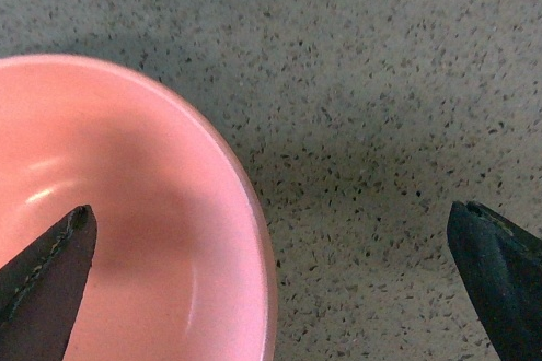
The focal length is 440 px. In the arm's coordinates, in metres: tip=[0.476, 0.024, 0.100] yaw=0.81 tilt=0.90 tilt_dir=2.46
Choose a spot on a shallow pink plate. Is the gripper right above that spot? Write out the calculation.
Shallow pink plate: at (7, 143)
Spot straight below the gripper: (256, 217)
Gap right in the image ~ -0.086 m
Gap up in the image ~ 0.030 m
Image right, in the arm's axes = (cos(yaw), sin(yaw)) = (cos(0.81), sin(0.81)) = (0.689, 0.724)
Image up, in the arm's axes = (-sin(yaw), cos(yaw)) = (-0.724, 0.689)
Move = gap right * image right + gap up * image up = -0.086 * (0.689, 0.724) + 0.030 * (-0.724, 0.689) = (-0.081, -0.042) m
New position = tip + move = (0.476, 0.024) + (-0.081, -0.042) = (0.395, -0.018) m
Distance to move = sqrt((-0.081)**2 + (-0.042)**2) = 0.091 m
Lined up (within 0.02 m)? 0.091 >= 0.02, so no
